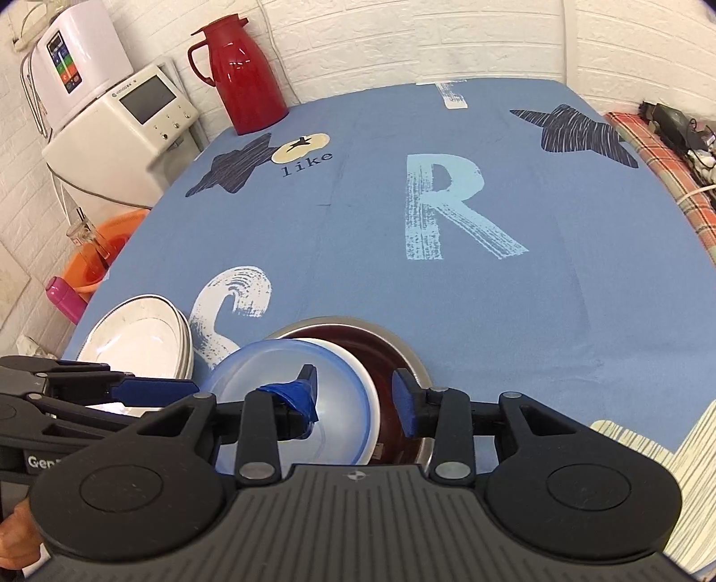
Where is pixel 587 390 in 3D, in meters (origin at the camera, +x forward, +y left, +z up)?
(0.193, -0.165, -0.070)

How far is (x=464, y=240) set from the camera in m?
0.311

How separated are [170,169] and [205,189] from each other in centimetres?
33.3

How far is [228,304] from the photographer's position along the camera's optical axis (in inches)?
13.26

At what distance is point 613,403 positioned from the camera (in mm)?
180

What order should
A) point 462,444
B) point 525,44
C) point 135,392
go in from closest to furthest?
point 462,444, point 135,392, point 525,44

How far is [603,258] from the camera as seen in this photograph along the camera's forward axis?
255 mm

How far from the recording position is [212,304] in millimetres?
344

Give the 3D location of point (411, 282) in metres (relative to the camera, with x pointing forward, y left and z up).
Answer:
(0.295, -0.047, 0.010)

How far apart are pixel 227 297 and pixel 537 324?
11.97 inches

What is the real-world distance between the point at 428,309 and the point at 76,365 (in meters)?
0.270

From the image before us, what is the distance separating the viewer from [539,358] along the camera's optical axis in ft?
0.723

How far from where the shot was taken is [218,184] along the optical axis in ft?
1.773

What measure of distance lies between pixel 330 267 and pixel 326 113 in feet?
1.567

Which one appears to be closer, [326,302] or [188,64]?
[326,302]

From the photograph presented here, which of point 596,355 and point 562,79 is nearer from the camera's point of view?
point 596,355

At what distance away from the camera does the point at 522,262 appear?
27.8cm

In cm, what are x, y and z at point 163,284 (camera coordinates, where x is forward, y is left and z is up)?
(39.3, 26.2, 1.2)

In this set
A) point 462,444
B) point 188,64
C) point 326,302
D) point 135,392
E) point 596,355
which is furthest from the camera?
point 188,64

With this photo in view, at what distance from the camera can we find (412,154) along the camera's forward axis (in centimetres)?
43.7

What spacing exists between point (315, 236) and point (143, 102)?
0.658 m

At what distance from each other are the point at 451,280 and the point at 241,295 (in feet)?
0.696

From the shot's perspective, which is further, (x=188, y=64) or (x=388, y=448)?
(x=188, y=64)
